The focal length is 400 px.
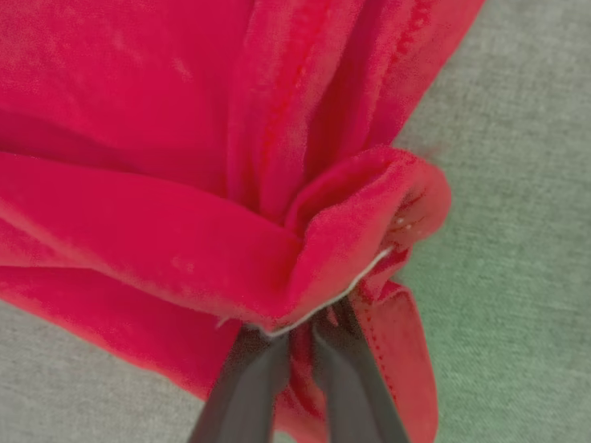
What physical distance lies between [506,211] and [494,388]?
4.8cm

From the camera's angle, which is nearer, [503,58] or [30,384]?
[503,58]

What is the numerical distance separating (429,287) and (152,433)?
0.091 meters

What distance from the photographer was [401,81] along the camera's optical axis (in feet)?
0.263

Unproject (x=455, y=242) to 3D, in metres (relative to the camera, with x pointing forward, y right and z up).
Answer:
(0.094, 0.038, -0.005)

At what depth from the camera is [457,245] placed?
0.310 feet

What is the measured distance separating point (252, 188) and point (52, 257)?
53 millimetres

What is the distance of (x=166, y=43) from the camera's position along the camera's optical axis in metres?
0.085

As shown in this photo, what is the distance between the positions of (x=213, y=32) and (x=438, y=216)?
0.064 meters

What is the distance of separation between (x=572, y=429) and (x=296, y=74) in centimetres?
11.6

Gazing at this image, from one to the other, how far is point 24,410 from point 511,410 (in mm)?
142

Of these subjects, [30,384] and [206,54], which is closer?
[206,54]

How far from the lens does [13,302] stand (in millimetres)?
103

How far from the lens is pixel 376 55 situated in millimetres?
77

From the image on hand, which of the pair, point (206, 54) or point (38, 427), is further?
point (38, 427)

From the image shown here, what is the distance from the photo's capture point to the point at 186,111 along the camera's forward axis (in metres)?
0.089

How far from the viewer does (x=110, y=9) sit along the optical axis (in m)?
0.084

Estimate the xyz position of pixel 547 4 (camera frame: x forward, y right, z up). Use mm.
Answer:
(82, 55, 47)

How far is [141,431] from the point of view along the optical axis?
119mm

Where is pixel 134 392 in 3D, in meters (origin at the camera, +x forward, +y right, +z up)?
(0.114, -0.046, -0.049)

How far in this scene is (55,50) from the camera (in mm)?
87
